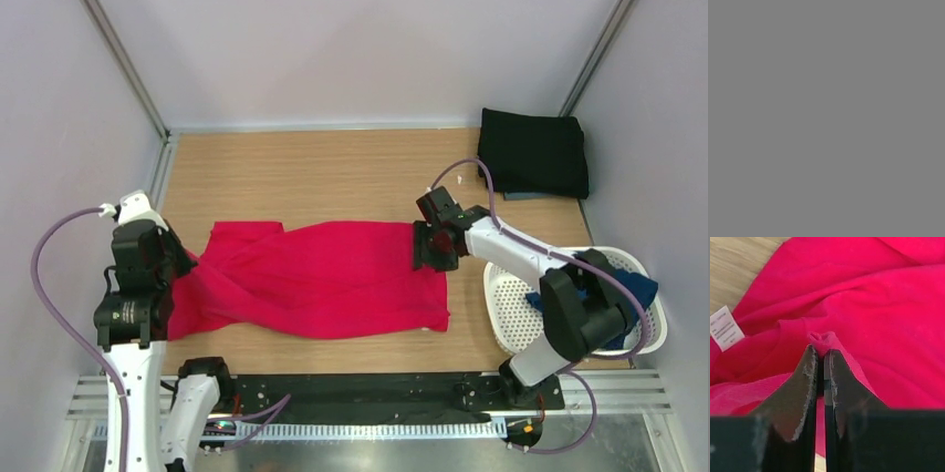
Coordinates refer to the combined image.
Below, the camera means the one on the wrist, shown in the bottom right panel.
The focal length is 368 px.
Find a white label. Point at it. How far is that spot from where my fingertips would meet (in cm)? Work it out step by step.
Where the fingertips would meet: pixel (823, 354), depth ~ 14.9 cm
White label: pixel (724, 326), depth ~ 35.1 cm
Forward = object depth - fingertip depth = 35.1 - 14.9 = 20.2 cm
Right of the fingertips ~ -10.0 cm
Down from the fingertips ~ -0.2 cm
Distance = sqrt(forward**2 + right**2 + down**2) = sqrt(20.2**2 + (-10.0)**2 + (-0.2)**2) = 22.5 cm
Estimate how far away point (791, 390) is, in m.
0.097
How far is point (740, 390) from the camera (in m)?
0.327
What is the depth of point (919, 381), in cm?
39.4
